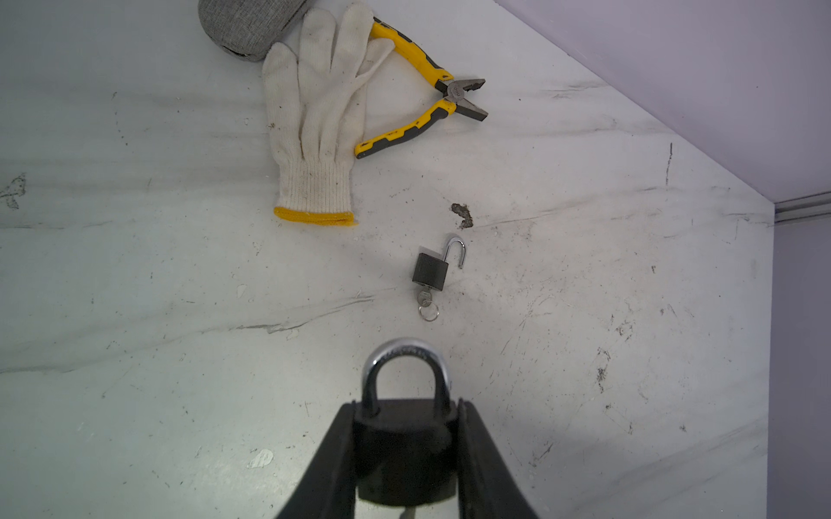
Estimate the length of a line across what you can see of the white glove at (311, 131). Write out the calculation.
Actual size ≈ 19.3 cm
Opposite edges: (291, 220), (335, 27)
Apparent size = √((335 - 291)² + (220 - 27)²) = 198 px
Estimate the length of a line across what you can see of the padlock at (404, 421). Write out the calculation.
Actual size ≈ 2.9 cm
Opposite edges: (354, 421), (457, 423)
Apparent size = √((457 - 354)² + (423 - 421)²) = 103 px
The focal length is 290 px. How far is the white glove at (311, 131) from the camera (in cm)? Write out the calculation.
Depth = focal length × actual size / apparent size = 290 × 19.3 / 198 = 28.3 cm
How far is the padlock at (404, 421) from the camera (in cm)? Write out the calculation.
Depth = focal length × actual size / apparent size = 290 × 2.9 / 103 = 8.2 cm
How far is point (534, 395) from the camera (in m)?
0.324
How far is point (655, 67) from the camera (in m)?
0.412
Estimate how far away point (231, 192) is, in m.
0.255
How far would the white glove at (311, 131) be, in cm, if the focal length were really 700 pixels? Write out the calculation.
Depth = focal length × actual size / apparent size = 700 × 19.3 / 198 = 68.2 cm
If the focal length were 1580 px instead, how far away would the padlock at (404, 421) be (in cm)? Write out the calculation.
Depth = focal length × actual size / apparent size = 1580 × 2.9 / 103 = 44.5 cm
